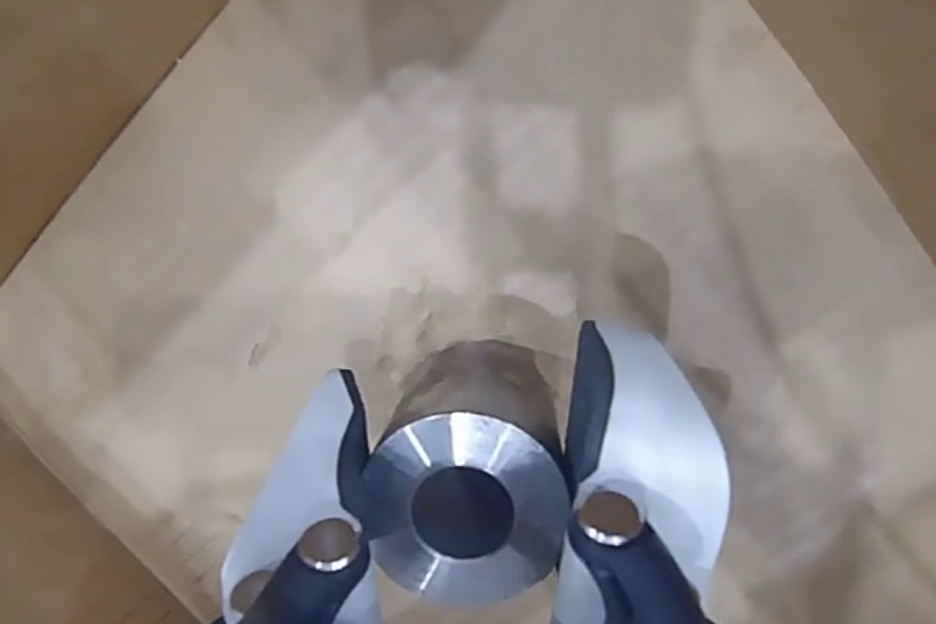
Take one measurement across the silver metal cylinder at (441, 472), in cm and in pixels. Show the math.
Actual size ~ 3.3 cm
Edges: (365, 472), (563, 472)
Size in pixels = 563 - 365 = 198 px
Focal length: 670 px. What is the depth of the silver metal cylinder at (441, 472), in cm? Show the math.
Depth = focal length * actual size / size in pixels = 670 * 3.3 / 198 = 11.2 cm
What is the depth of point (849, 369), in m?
0.15
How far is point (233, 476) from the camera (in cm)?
19.0
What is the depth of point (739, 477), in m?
0.16
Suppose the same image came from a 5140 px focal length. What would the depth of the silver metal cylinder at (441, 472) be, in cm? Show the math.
Depth = focal length * actual size / size in pixels = 5140 * 3.3 / 198 = 85.7 cm
